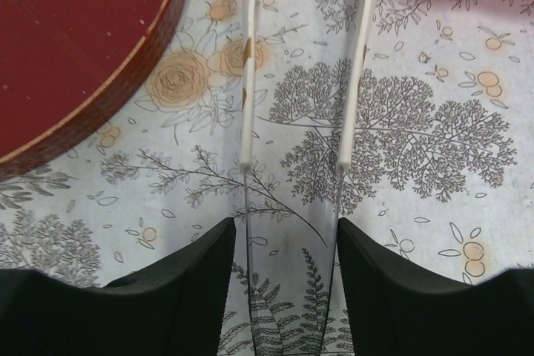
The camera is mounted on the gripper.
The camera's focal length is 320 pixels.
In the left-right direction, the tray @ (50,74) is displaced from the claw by 0.15 meters to the left.
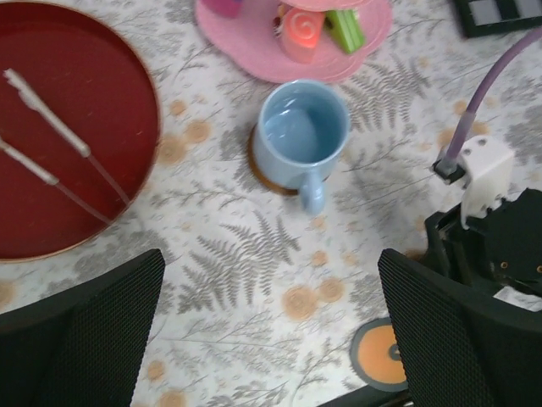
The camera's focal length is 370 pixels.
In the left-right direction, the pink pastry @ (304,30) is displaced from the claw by 0.03 meters to the right.
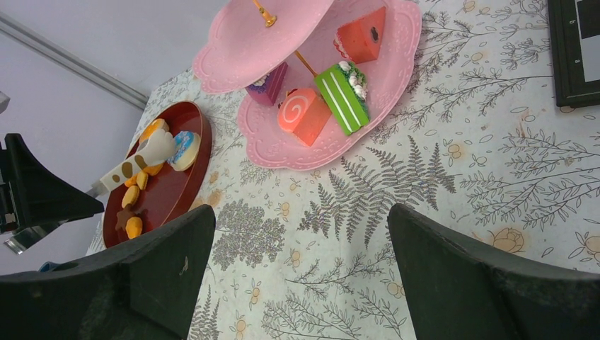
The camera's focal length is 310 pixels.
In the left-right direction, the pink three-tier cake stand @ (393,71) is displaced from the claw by 0.10 meters to the right.
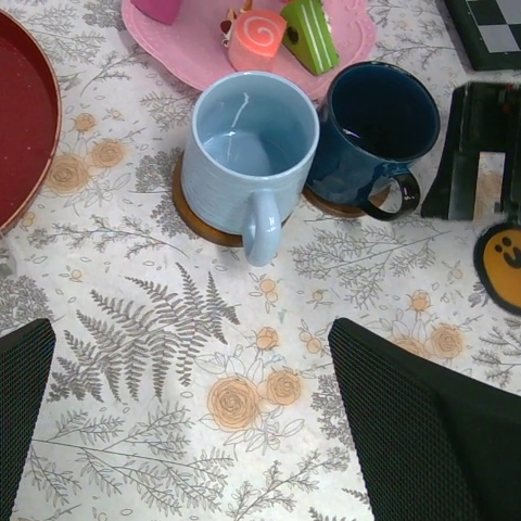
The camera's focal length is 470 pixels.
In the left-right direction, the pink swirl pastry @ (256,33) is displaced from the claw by 0.05 meters to the right.
